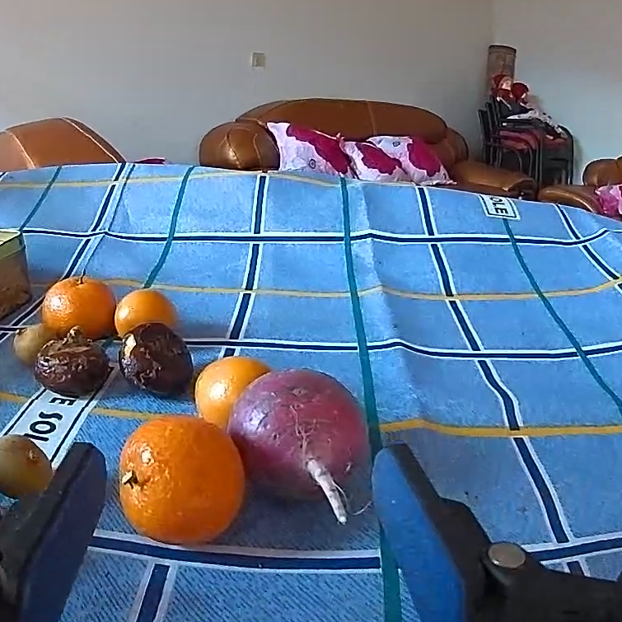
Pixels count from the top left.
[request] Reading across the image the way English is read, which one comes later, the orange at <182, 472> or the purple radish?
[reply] the purple radish
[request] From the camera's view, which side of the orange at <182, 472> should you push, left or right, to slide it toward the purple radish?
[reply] left
